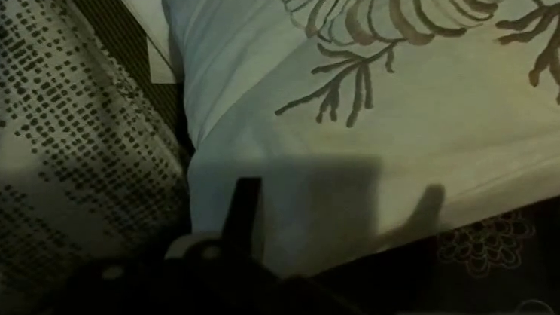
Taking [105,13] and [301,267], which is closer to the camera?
[301,267]

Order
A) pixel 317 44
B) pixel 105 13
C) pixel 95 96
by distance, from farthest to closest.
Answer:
pixel 105 13
pixel 95 96
pixel 317 44

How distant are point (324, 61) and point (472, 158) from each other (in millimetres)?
94

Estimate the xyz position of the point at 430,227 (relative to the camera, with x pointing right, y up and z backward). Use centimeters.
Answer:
(7.3, -3.3, -26.3)

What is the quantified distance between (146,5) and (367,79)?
1.267 feet

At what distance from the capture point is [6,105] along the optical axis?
497 mm

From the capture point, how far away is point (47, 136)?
50.6 centimetres

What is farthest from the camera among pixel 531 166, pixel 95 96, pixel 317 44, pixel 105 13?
pixel 105 13

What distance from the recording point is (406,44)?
276mm

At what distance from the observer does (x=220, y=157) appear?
0.306 meters

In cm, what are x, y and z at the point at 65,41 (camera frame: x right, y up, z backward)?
(-19.0, 10.4, -49.8)

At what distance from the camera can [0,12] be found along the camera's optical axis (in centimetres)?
48.9

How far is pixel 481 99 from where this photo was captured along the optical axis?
25.5 cm

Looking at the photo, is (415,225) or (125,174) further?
(125,174)

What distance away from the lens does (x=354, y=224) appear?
0.261 metres

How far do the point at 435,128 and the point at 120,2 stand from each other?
1.461 ft

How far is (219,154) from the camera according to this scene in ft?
1.016

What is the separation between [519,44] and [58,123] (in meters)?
0.400

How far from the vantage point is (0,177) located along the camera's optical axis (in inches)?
20.15

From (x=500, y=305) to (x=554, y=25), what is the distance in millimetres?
157

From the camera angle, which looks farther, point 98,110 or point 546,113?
point 98,110

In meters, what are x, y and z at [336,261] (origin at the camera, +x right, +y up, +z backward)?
(0.027, -0.050, -0.269)

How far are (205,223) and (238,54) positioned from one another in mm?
110
